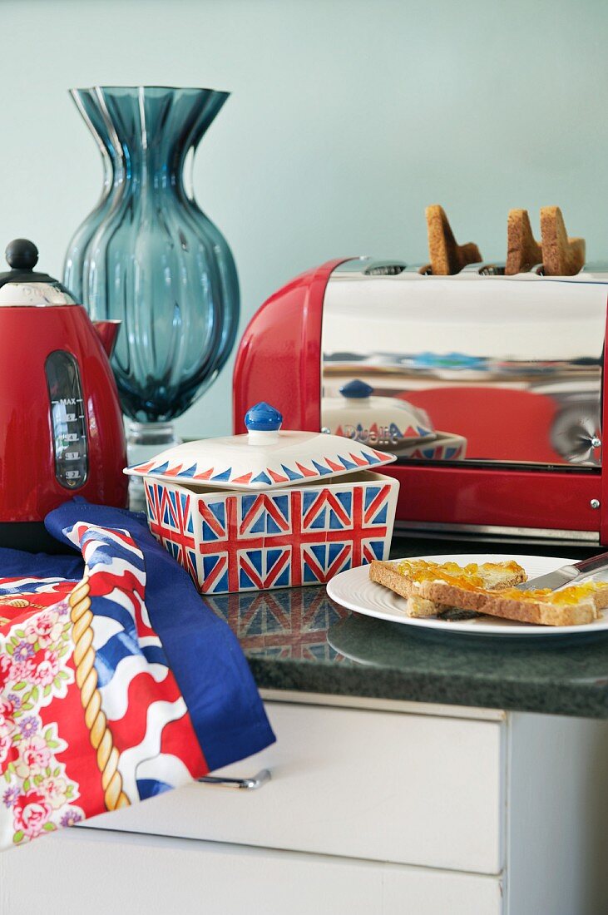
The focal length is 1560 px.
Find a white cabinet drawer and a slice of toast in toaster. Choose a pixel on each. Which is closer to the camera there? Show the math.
White cabinet drawer: pixel (353, 790), depth: about 100.1 cm
Slice of toast in toaster: pixel (446, 245), depth: about 128.7 cm
Comparison: 100.1 < 128.7
Closer: white cabinet drawer
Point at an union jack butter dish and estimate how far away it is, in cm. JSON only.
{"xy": [269, 505], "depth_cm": 111.2}
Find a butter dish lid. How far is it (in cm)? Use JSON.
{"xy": [261, 457], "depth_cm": 111.2}
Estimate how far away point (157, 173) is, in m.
1.445
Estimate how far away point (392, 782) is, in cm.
99.4
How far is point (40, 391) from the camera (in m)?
1.202
